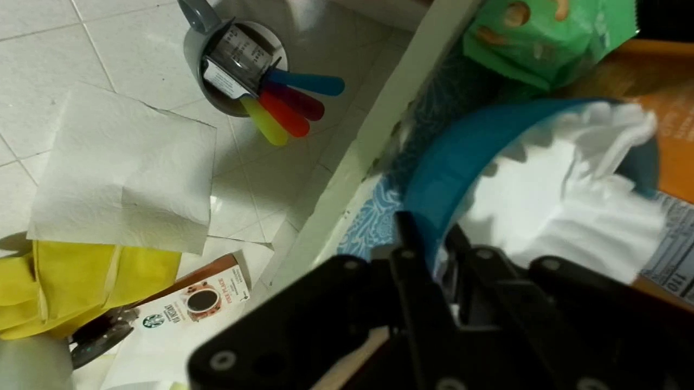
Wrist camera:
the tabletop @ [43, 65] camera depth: 38 cm
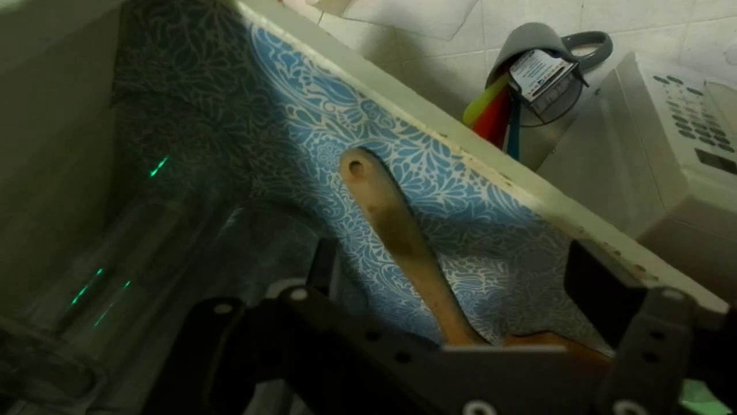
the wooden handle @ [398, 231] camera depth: 24 cm
